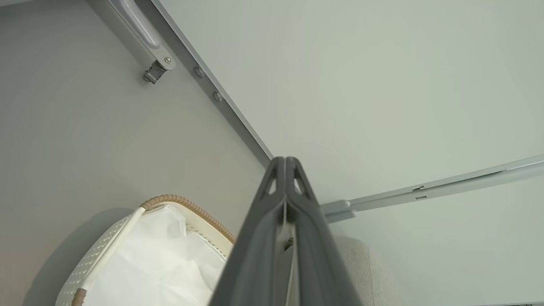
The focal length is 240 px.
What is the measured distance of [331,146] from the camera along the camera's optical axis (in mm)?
759

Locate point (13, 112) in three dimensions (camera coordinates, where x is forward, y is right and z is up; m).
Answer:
(0.368, -0.413, 0.064)

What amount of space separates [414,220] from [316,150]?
19.62 inches

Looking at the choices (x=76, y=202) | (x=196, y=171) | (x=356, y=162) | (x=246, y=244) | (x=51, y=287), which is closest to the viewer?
(x=246, y=244)

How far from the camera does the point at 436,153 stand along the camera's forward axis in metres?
0.690

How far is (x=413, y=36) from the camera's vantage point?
1.685 ft

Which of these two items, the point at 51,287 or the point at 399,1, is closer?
the point at 51,287

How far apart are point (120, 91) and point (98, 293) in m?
0.400

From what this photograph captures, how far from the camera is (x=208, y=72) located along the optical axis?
69.2 cm

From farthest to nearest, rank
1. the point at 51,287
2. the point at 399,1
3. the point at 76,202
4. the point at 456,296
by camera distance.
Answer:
1. the point at 456,296
2. the point at 399,1
3. the point at 76,202
4. the point at 51,287

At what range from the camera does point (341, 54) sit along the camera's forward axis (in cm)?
57.8

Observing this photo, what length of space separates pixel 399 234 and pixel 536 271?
62.7 centimetres

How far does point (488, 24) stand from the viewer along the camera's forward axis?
0.462 metres

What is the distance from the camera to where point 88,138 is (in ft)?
1.481

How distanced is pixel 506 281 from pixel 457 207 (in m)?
0.612

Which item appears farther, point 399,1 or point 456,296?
point 456,296

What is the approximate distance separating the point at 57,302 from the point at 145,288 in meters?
0.130

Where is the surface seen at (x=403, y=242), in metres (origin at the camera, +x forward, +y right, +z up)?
(0.994, 0.565, -0.385)

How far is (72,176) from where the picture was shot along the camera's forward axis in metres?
0.412

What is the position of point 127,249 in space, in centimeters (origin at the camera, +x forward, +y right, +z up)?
(39.1, -23.7, -15.9)

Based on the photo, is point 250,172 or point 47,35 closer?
point 47,35

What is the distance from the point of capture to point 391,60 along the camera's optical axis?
560 millimetres

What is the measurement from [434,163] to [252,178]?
585mm
